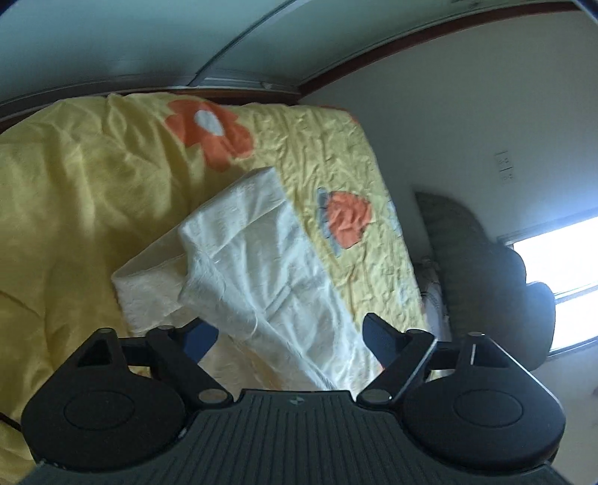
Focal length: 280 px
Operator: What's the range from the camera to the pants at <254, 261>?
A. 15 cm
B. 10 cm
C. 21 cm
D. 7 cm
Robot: C
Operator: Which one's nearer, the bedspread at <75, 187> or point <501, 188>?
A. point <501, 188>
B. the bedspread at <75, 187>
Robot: B
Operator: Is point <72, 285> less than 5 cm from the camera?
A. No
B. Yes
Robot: A
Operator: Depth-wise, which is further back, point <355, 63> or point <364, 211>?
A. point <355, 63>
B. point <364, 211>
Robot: A
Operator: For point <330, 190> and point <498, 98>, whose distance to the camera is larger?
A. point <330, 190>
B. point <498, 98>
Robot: B
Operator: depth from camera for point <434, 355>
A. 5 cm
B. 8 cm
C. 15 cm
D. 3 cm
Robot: B
